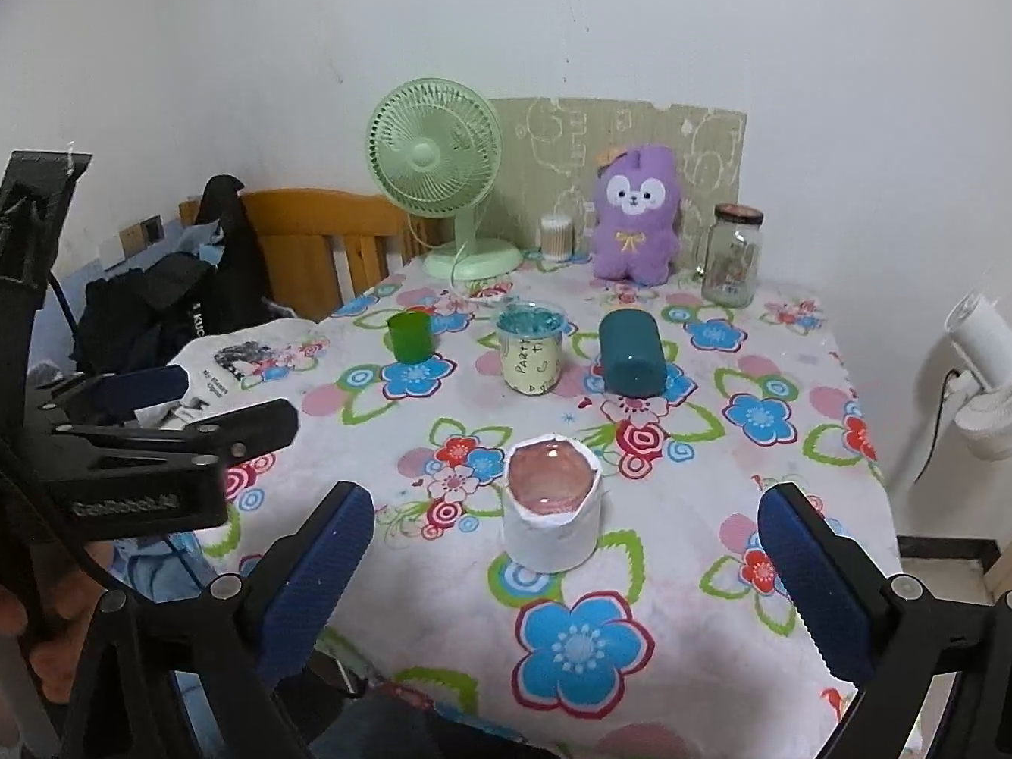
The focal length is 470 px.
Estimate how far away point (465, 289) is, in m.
0.716
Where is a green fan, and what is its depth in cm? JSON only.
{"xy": [435, 136], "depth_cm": 59.5}
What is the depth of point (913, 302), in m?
0.693
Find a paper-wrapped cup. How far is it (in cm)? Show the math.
Position in the image: (544, 544)
Endpoints: (503, 503), (600, 503)
Size in the image = 600 - 503 = 97 px
Physical size ~ 6.0 cm
Depth = focal length * physical size / size in the image = 470 * 6.0 / 97 = 29.1 cm
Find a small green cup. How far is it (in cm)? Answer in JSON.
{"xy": [409, 327], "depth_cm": 50.7}
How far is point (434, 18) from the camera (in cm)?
68.4
